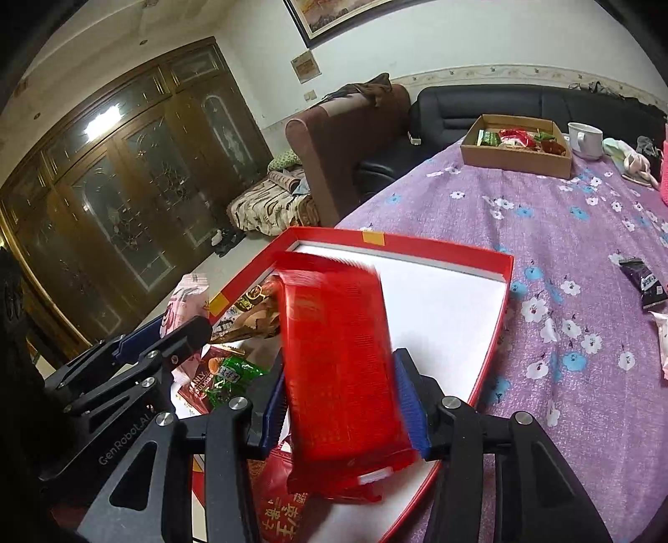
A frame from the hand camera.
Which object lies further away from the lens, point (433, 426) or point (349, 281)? point (349, 281)
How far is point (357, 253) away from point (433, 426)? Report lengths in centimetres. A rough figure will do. 22
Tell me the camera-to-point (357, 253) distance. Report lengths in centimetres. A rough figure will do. 27
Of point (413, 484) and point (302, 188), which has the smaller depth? point (413, 484)
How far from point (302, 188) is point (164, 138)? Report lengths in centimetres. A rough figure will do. 194
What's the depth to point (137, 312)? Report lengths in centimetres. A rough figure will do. 225
